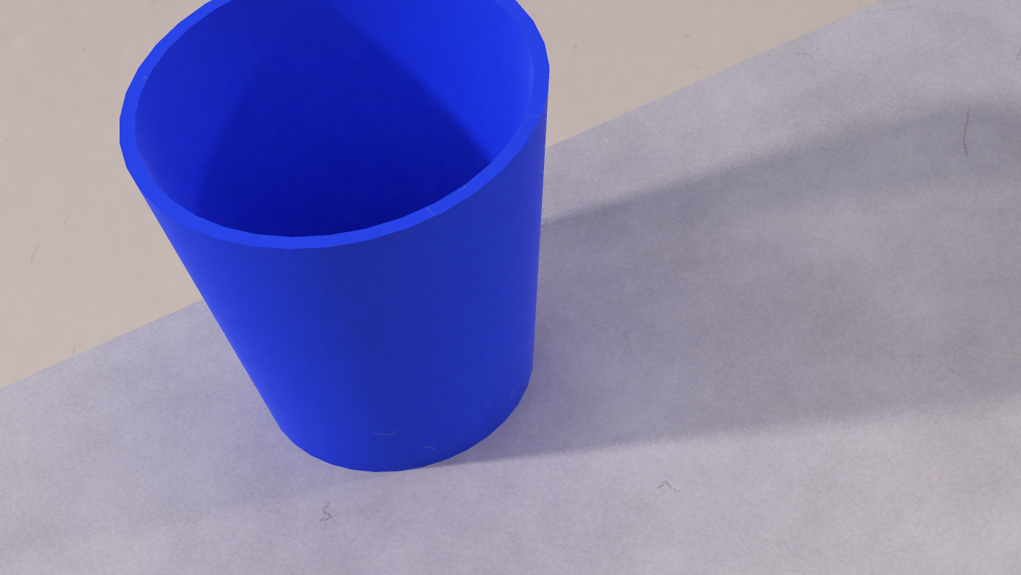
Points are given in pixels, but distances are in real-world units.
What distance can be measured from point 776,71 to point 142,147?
0.169 meters

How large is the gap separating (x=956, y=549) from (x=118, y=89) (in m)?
1.197

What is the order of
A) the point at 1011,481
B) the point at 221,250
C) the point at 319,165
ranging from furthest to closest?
the point at 319,165, the point at 1011,481, the point at 221,250

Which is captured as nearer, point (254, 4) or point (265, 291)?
point (265, 291)

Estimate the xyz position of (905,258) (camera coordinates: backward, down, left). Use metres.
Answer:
(-0.498, -0.006, -0.084)

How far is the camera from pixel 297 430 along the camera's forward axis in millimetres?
474

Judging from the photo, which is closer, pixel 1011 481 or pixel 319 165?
pixel 1011 481

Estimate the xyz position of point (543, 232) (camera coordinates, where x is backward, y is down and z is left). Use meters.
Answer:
(-0.518, -0.012, -0.007)

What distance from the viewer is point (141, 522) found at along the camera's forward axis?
0.475m

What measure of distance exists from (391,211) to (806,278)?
90mm

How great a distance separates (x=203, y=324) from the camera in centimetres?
51.1

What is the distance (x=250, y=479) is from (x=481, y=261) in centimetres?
8.0

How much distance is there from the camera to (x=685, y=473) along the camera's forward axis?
466 millimetres

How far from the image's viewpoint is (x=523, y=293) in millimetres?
458

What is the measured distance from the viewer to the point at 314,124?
1.595 feet

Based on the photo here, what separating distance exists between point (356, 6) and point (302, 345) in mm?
75

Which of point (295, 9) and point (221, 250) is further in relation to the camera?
point (295, 9)

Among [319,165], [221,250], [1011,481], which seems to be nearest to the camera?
[221,250]

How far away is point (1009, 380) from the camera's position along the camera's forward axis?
1.547 feet

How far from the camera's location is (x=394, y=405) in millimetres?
455

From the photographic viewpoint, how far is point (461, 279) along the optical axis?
432 millimetres

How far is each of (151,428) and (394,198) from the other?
2.79 inches

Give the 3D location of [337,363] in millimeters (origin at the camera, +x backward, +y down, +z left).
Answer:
(-442, 14, 33)
